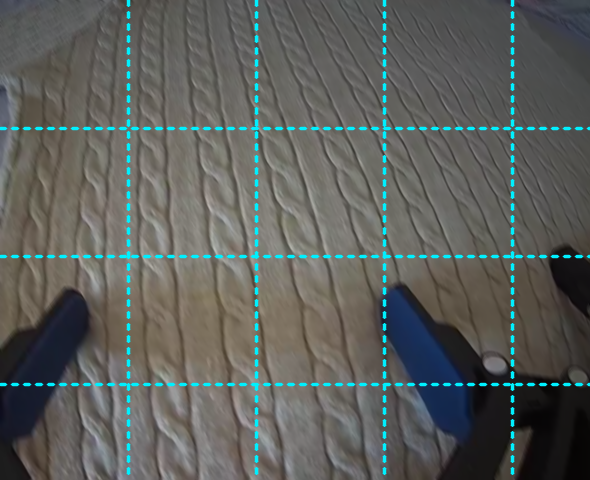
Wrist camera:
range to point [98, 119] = 14.7 cm.
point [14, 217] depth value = 11.2 cm.
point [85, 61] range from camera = 16.6 cm.
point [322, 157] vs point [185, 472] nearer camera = Point [185, 472].
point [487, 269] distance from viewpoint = 13.5 cm.
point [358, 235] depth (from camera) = 13.6 cm.
